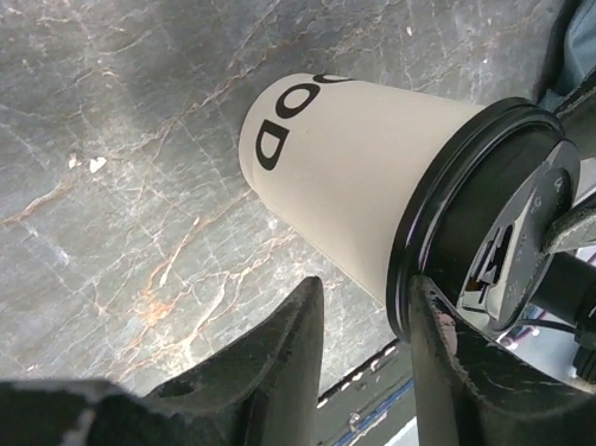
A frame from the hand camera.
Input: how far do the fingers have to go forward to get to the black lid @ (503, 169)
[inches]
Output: 1.0
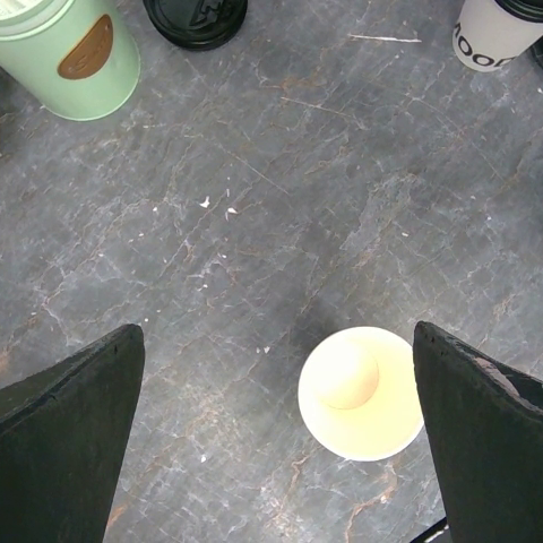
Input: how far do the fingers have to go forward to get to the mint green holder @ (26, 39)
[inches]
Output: 9.7
